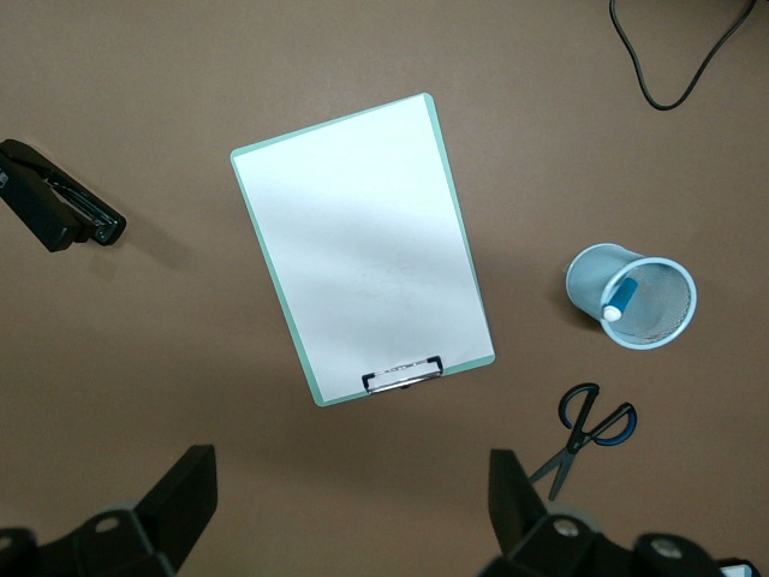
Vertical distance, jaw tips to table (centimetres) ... 37.0
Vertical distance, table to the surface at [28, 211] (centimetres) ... 7.4
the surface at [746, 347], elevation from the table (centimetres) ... 0.0
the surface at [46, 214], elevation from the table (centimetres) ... 8.2
